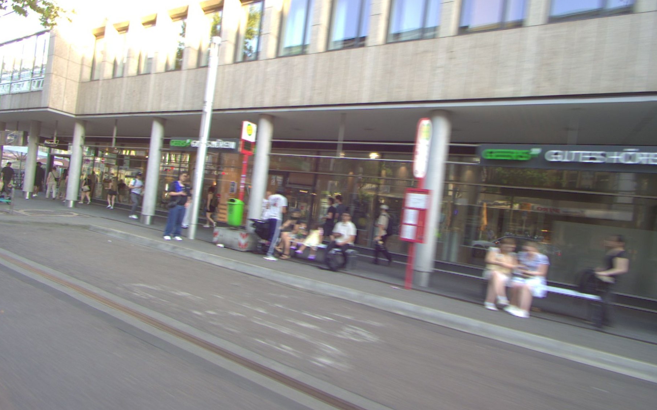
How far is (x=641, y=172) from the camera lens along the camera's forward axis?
6266 millimetres

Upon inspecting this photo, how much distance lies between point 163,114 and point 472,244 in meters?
11.1

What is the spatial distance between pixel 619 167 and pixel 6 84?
24014 millimetres

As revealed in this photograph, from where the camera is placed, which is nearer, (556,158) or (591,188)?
(556,158)

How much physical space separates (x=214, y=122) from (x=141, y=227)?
435cm

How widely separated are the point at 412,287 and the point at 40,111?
16431mm

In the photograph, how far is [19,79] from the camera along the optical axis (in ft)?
55.2

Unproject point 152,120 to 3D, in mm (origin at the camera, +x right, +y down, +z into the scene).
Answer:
(-6597, -3056, 13550)

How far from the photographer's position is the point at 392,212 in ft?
39.2

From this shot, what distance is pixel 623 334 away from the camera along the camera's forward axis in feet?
19.4

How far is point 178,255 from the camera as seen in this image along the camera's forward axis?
859 centimetres

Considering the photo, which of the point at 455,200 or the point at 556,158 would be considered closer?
the point at 556,158

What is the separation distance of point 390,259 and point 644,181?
7718 millimetres

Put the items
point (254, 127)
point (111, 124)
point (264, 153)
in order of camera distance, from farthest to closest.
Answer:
point (111, 124), point (254, 127), point (264, 153)

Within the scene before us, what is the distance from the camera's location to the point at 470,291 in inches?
323

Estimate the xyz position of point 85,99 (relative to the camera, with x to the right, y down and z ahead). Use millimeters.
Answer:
(-10178, -4253, 15167)

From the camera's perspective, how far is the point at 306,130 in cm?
1185

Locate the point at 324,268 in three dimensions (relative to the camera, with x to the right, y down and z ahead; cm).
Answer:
(-8, 143, 838)

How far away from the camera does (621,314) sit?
25.6ft

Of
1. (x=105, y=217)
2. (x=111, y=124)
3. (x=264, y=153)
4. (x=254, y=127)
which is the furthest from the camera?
(x=111, y=124)

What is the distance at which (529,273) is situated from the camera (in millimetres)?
6535

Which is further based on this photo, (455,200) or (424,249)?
(455,200)

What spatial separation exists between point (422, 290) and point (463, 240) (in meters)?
3.88
